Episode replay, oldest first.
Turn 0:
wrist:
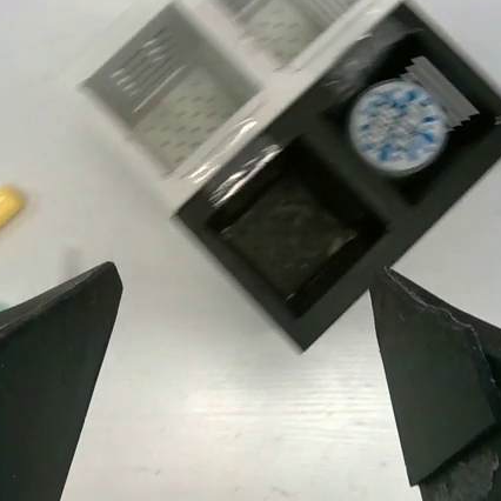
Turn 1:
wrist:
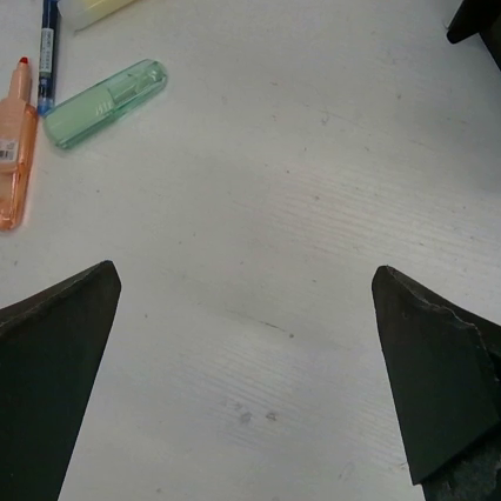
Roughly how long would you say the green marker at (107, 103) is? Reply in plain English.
It's about 0.086 metres long.

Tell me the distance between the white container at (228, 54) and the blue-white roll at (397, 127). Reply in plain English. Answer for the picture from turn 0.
0.109 metres

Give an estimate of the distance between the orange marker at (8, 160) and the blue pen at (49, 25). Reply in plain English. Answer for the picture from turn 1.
The distance is about 0.095 metres.

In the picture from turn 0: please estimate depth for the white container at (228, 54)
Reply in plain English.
It's 0.268 metres away.

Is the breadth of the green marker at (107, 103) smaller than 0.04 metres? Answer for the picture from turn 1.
Yes

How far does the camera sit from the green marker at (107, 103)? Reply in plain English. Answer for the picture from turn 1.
I'd say 0.291 metres.

